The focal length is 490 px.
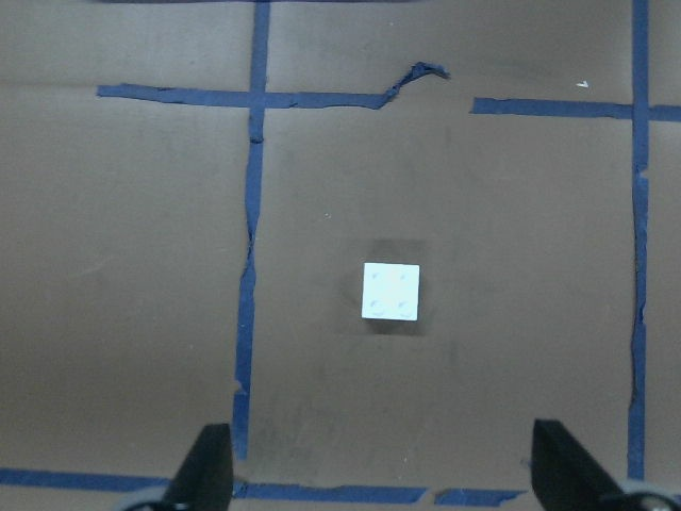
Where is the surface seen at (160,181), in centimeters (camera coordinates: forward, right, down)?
(31.0, -11.4, -4.6)

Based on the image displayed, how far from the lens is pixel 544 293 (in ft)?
0.99

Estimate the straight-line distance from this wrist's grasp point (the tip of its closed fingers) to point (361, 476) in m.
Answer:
0.16

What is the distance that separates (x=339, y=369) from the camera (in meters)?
0.30

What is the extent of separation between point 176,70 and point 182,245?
0.364 ft

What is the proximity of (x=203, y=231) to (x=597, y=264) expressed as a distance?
9.58 inches

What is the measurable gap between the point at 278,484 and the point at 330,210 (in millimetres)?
170

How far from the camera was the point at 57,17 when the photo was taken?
31.7 centimetres

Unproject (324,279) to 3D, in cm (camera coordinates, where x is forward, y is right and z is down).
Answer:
(30.5, -1.2, 1.5)

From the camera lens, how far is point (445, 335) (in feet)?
0.99

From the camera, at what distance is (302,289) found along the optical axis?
1.001 feet

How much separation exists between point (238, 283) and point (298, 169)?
8.0cm

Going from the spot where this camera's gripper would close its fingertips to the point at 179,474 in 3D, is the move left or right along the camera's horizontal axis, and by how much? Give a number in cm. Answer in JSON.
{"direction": "left", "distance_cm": 5.1}

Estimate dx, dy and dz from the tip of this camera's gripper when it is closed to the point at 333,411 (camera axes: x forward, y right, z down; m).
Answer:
(0.141, -0.017, 0.037)

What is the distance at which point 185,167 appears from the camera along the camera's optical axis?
310mm

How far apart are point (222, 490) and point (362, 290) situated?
0.590ft

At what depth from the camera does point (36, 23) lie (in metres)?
0.32

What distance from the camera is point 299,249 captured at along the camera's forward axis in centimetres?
30.6

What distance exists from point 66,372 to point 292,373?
0.458 feet

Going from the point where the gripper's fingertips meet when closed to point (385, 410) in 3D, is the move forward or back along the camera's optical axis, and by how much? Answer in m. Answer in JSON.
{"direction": "forward", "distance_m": 0.140}

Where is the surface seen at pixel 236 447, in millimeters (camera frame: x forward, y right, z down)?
(301, -64, 117)

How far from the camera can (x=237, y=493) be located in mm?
299
